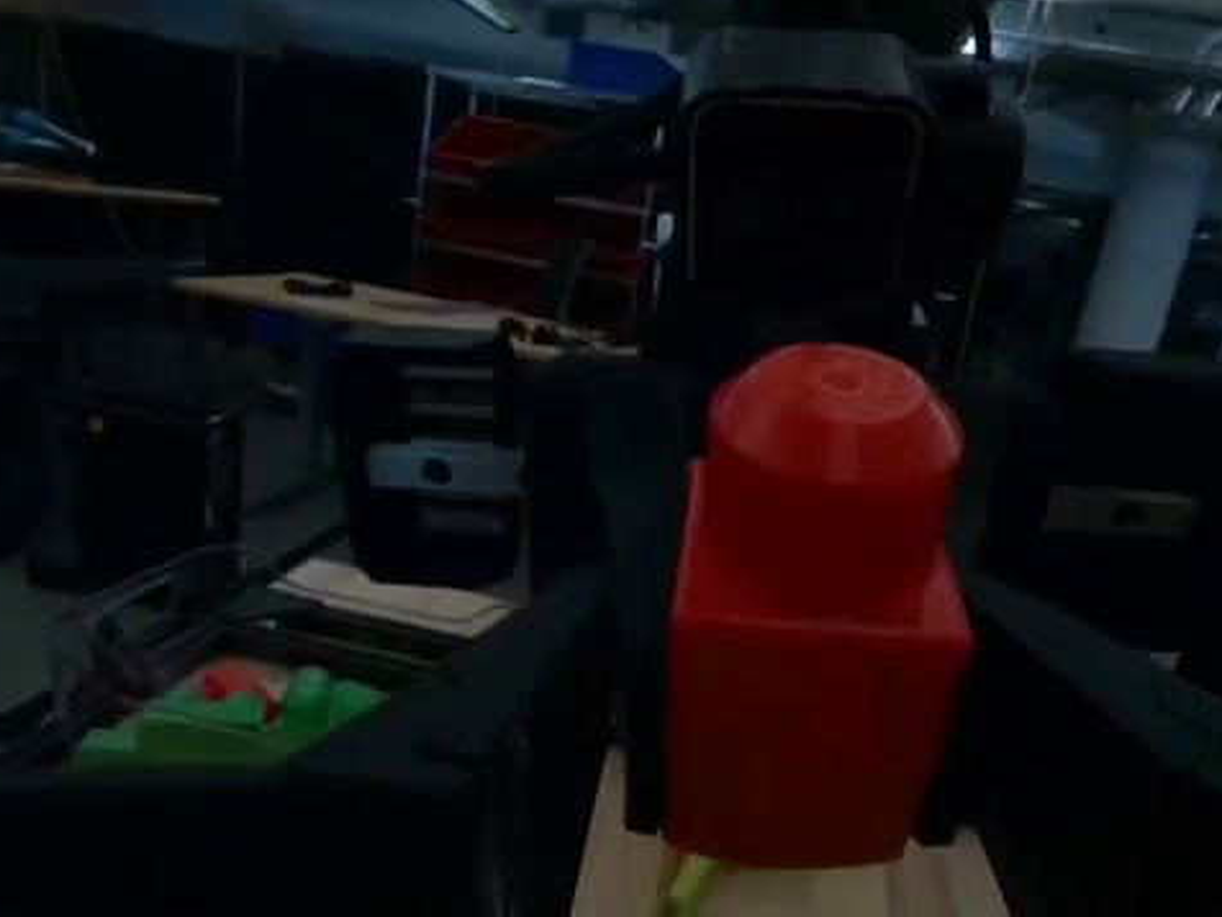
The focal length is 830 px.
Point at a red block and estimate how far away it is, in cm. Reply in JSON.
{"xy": [820, 635], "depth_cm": 8.1}
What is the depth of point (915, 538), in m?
0.079
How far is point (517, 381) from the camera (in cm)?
16.7
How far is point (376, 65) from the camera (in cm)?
390.9
